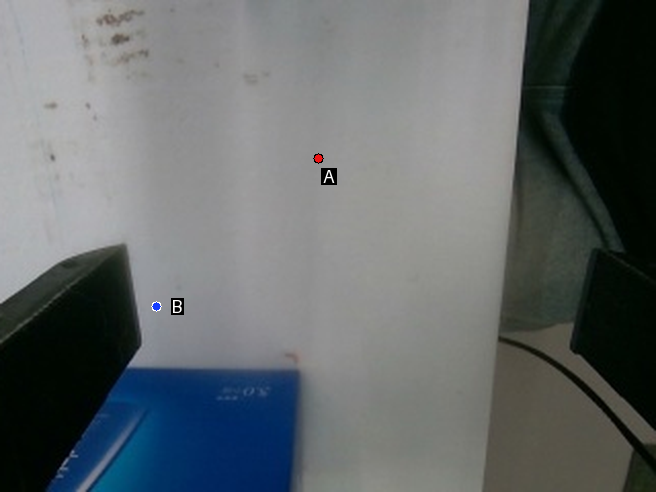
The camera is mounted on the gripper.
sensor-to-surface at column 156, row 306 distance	305 mm
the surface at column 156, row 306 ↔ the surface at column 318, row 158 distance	151 mm
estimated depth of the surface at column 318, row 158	280 mm
